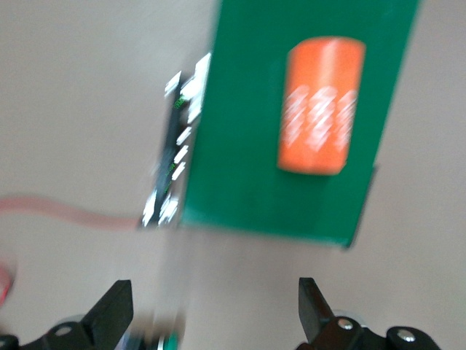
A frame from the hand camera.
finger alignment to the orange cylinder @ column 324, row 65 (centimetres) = 7.0 right; 13.6 up
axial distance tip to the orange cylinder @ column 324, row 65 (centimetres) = 3.7
